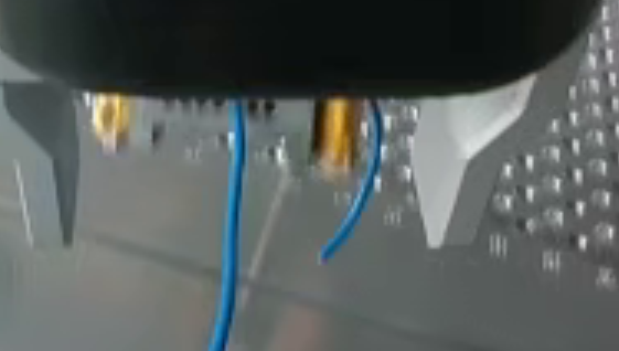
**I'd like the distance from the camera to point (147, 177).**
Around 14.5 inches.

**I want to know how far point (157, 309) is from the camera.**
Around 12.8 inches.

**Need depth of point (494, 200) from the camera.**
Around 16.1 inches.

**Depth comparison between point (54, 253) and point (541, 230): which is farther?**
Point (541, 230).

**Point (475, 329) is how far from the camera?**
Around 14.0 inches.

